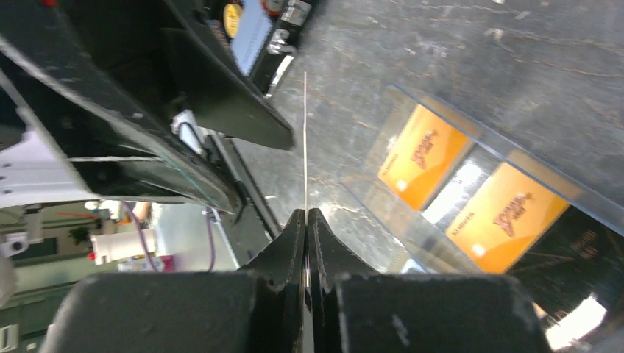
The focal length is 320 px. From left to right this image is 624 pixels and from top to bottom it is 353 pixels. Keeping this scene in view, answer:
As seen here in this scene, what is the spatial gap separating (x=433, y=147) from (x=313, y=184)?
0.552ft

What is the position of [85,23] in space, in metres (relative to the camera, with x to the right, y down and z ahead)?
(-0.101, -0.069, 0.141)

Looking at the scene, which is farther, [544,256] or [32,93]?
[544,256]

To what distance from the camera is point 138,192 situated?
0.155m

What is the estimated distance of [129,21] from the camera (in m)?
0.157

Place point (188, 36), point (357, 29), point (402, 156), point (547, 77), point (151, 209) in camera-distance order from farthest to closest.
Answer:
1. point (151, 209)
2. point (357, 29)
3. point (402, 156)
4. point (547, 77)
5. point (188, 36)

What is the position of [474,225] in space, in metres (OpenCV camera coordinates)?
(0.130, 0.038, 0.252)

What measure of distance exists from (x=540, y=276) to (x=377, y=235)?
0.143 meters

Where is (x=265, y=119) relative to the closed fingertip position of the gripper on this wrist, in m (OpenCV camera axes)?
(-0.023, -0.048, 0.018)

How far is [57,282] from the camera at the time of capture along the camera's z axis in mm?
5143

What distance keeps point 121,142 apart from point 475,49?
0.253 meters

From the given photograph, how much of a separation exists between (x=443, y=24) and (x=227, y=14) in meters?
0.377

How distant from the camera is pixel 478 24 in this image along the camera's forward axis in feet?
0.801

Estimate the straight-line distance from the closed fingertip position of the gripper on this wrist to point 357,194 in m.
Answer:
0.204

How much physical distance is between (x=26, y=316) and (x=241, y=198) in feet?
23.070

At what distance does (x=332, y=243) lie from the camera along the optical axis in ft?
0.324

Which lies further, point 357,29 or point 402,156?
point 357,29

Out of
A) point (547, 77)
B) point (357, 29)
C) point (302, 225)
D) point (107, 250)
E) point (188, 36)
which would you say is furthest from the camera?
point (107, 250)

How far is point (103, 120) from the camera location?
140mm

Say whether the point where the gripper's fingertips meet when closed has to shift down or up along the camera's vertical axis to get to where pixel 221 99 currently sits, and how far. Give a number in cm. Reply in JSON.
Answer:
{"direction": "up", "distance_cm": 6.0}

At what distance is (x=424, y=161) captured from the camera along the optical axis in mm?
283

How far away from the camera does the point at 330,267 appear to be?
7.9cm

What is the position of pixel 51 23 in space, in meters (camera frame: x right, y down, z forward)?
(-0.098, -0.058, 0.119)

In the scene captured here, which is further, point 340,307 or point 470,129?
point 470,129

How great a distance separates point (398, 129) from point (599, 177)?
15.2cm

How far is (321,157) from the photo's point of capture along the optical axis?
392 millimetres

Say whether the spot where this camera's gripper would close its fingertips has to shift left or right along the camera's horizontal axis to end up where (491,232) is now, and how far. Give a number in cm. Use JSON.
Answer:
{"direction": "right", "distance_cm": 14.0}
